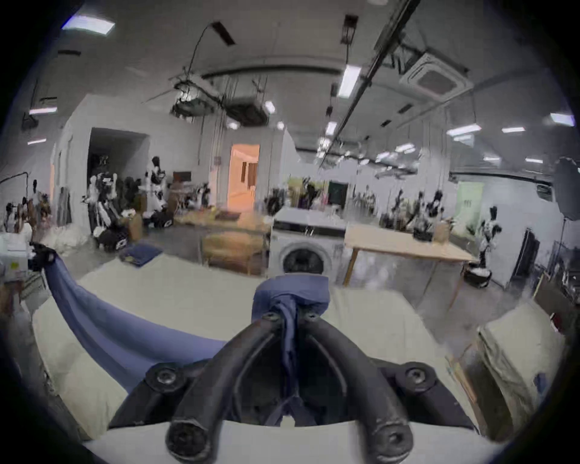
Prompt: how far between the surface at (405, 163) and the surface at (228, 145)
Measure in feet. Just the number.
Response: 25.6

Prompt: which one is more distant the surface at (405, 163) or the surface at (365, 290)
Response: surface at (405, 163)

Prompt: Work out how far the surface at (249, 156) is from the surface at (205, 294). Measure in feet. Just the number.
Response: 20.5

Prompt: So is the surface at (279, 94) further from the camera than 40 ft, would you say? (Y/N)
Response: N.

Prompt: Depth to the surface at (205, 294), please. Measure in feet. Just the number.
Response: 2.6

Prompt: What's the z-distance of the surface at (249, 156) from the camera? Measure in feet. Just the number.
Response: 19.8

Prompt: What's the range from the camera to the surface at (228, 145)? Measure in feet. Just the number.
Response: 19.2

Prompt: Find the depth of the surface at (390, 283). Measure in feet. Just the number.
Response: 7.4

